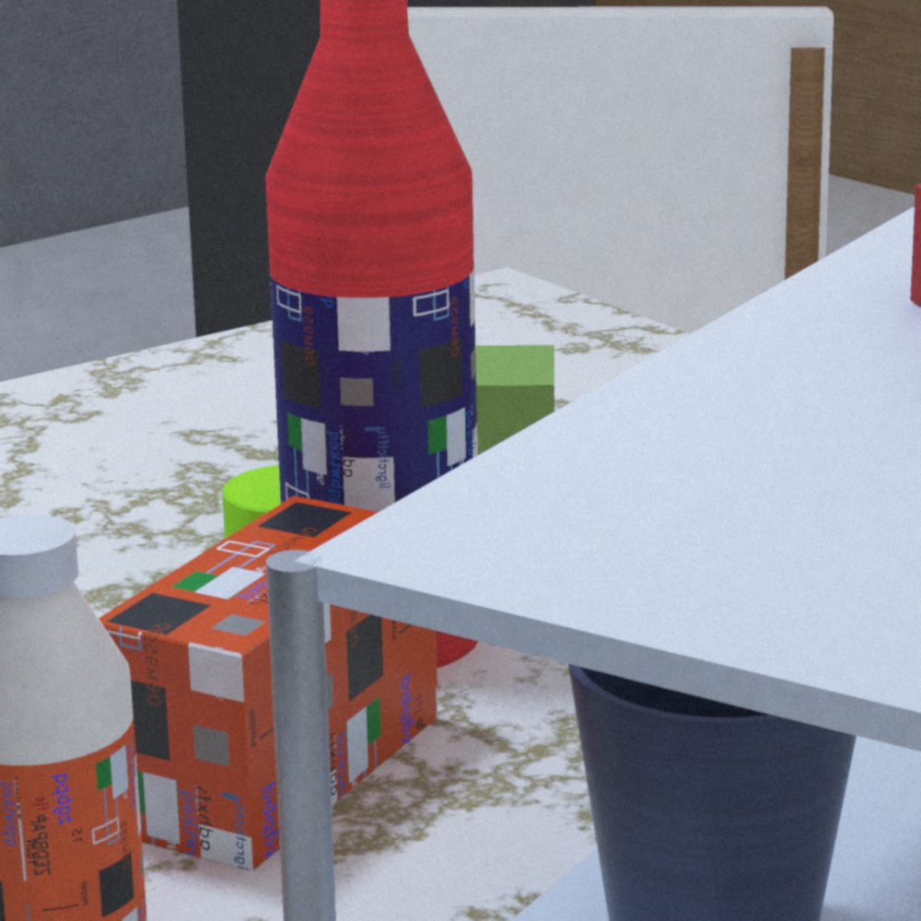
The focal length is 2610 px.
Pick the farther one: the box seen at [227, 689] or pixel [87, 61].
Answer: pixel [87, 61]
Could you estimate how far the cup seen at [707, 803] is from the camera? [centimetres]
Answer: 73.0 centimeters
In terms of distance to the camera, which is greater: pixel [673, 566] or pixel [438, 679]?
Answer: pixel [438, 679]
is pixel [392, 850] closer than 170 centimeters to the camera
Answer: yes
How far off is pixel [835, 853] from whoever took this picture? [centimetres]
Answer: 83.7 centimeters
